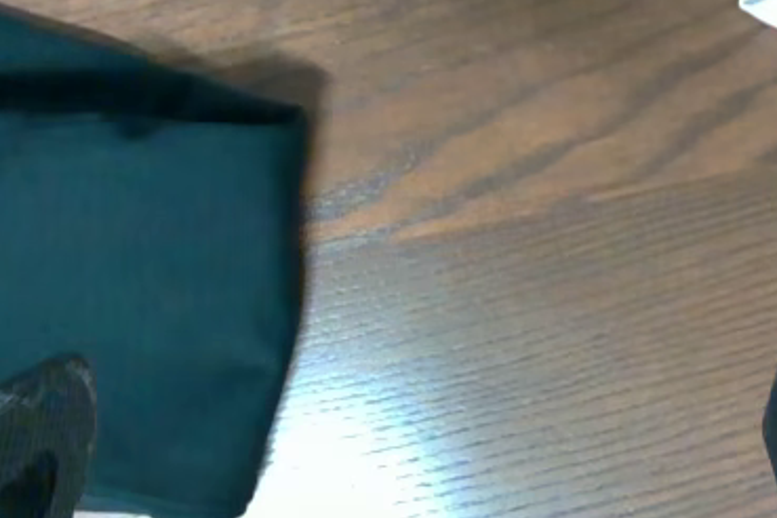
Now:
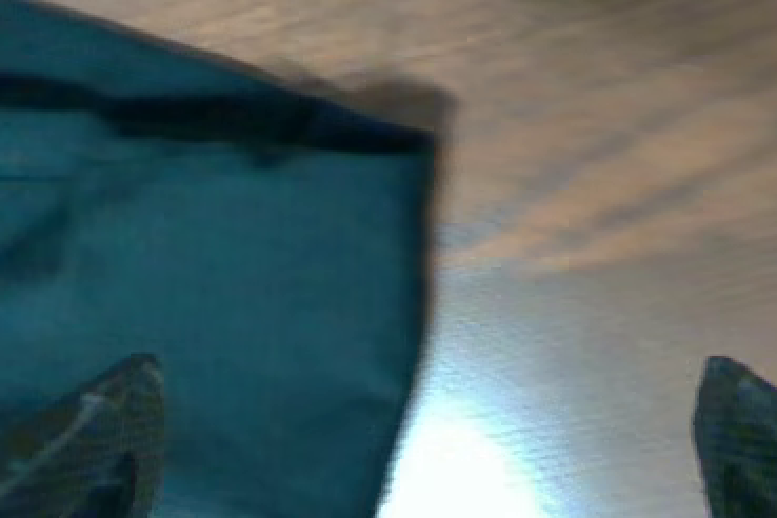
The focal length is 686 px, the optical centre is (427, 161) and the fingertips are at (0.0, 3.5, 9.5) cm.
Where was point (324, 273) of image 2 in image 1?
[198, 246]
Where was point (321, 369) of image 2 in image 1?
[196, 342]
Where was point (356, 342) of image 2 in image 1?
[232, 313]
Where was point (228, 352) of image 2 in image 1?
[99, 330]
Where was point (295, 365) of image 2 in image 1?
[170, 338]
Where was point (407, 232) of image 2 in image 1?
[281, 204]
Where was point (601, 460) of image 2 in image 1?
[466, 412]
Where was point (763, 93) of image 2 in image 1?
[611, 70]
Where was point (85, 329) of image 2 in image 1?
out of view
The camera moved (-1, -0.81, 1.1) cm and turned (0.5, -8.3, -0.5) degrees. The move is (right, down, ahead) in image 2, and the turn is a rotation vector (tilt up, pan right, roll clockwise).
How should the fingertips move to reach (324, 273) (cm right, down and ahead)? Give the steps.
Match in image 1: (198, 246)
Lens distortion: small
Without the rotation = (198, 246) rotated by (-0.5, 8.3, 0.5) degrees = (303, 247)
Disparity in y = 247 − 273 = -26 px
Pixels from centre = 247 − 161 = 86 px
Depth = (focal length × move down − pixels from centre × move ahead) ÷ disparity = (686 × (-0.81) − 86 × 1.1) ÷ (-26) = (-555.66 − 94.6) ÷ (-26) = -650.26 ÷ (-26) = 25.0 cm
Right of the camera = (x − centre x) × depth ÷ focal length = (324 − 427) × 25.0 ÷ 686 = -3.8 cm
Down from the camera = (y − centre y) × depth ÷ focal length = (273 − 161) × 25.0 ÷ 686 = 4.1 cm
Offset = (right, down, depth) − fingertips = (-3.8, 4.1, 25.0) − (0.0, 3.5, 9.5) = (-3.8, 0.6, 15.5) cm
Would closing now pinch that exact spot? no
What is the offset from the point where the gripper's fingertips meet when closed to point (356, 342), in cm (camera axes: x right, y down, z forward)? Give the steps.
Match in image 1: (232, 313)
Lens distortion: small
Without the rotation = (232, 313) rotated by (-0.5, 8.3, 0.5) degrees = (334, 313)
Disparity in y = 313 − 342 = -29 px
Pixels from centre = 313 − 161 = 152 px
Depth = (focal length × move down − pixels from centre × move ahead) ÷ disparity = (686 × (-0.81) − 152 × 1.1) ÷ (-29) = (-555.66 − 167.2) ÷ (-29) = -722.86 ÷ (-29) = 24.9 cm
Right of the camera = (x − centre x) × depth ÷ focal length = (356 − 427) × 24.9 ÷ 686 = -2.6 cm
Down from the camera = (y − centre y) × depth ÷ focal length = (342 − 161) × 24.9 ÷ 686 = 6.6 cm
Offset = (right, down, depth) − fingertips = (-2.6, 6.6, 24.9) − (0.0, 3.5, 9.5) = (-2.6, 3.1, 15.4) cm
Would closing now pinch that exact spot? no
